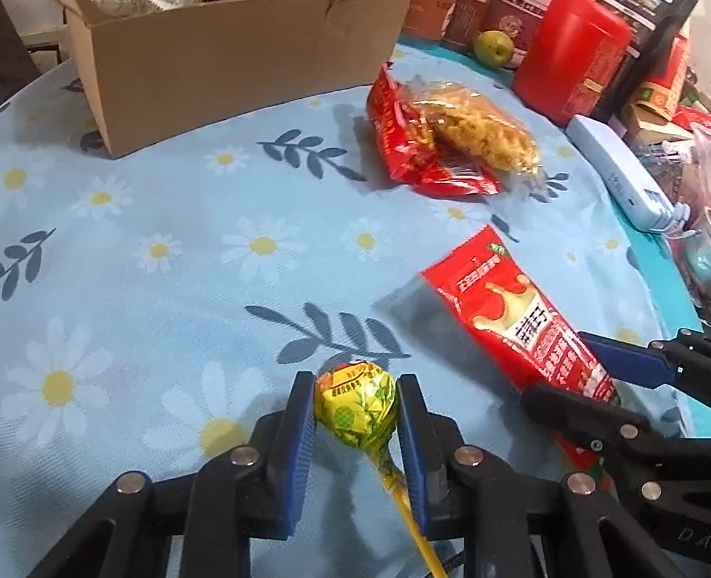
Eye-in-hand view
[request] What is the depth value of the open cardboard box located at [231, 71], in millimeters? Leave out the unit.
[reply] 189
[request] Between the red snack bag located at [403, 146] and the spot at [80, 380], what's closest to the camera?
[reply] spot at [80, 380]
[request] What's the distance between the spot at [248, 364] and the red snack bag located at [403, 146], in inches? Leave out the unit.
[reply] 5.5
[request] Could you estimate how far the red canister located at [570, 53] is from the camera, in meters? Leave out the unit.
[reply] 0.288
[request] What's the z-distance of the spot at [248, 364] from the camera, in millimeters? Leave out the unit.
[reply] 137
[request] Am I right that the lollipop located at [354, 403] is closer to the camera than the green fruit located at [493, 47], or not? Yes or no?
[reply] yes
